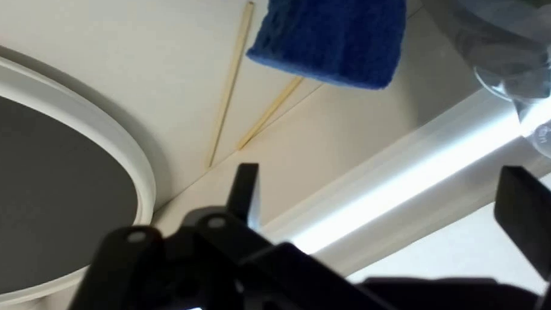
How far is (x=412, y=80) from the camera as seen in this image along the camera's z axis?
0.364m

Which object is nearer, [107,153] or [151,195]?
[107,153]

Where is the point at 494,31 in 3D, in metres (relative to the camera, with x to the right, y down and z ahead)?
(0.126, -0.071, 0.247)

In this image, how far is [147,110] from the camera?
16.36 inches

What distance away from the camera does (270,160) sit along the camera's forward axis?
0.456m

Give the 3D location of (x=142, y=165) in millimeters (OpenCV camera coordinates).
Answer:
(-131, 10, 444)

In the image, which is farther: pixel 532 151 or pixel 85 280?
pixel 532 151

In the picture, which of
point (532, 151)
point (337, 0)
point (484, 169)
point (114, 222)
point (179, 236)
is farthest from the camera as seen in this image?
point (114, 222)

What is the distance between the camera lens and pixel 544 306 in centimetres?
7.7

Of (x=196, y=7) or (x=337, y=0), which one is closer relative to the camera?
(x=337, y=0)

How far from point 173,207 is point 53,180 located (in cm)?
15.0

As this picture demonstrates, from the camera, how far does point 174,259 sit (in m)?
0.112

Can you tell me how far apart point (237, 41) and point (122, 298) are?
0.306m

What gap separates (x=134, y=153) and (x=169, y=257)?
33.4 cm

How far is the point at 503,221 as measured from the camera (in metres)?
0.155

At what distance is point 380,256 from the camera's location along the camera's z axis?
1.413 ft

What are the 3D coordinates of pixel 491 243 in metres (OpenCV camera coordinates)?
(0.196, 0.080, 0.398)

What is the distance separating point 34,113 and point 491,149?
0.379 metres

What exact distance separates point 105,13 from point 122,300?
0.938 feet

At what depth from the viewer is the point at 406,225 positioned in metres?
0.418

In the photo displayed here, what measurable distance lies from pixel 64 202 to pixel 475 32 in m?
0.413

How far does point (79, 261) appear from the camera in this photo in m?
0.577

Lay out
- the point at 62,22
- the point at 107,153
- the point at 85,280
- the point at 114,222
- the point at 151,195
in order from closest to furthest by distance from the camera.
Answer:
the point at 85,280 → the point at 62,22 → the point at 107,153 → the point at 151,195 → the point at 114,222
